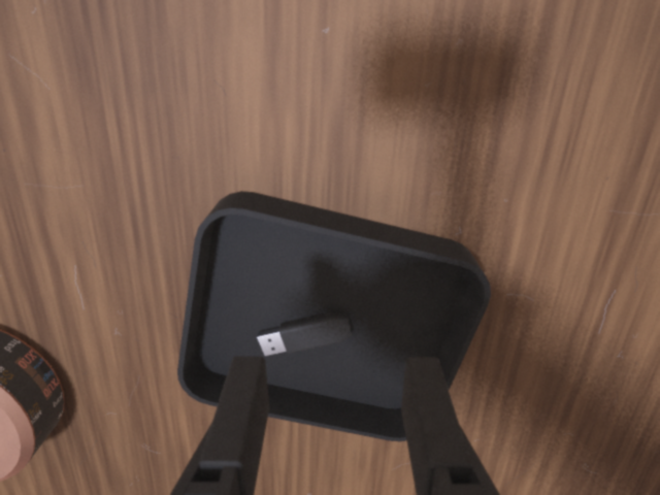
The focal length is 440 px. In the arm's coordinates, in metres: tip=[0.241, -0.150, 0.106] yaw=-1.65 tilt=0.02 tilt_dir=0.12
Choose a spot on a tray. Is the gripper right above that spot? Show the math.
Tray: pixel (319, 279)
Where the gripper would land: (336, 256)
Offset right in the image ≈ -0.009 m
Offset up in the image ≈ -0.013 m
Image right, in the arm's axes = (cos(yaw), sin(yaw)) = (cos(-1.65), sin(-1.65)) = (-0.079, -0.997)
Image up, in the arm's axes = (-sin(yaw), cos(yaw)) = (0.997, -0.079)
Move = offset right · image right + offset up · image up = -0.009 · (-0.079, -0.997) + (-0.013) · (0.997, -0.079) = (-0.012, 0.010) m
Target = tip + move = (0.241, -0.150) + (-0.012, 0.010) = (0.229, -0.140) m
Length of the move = √((-0.012)² + 0.010²) = 0.016 m
Lined up (within 0.02 m)? 0.016 < 0.02, so yes
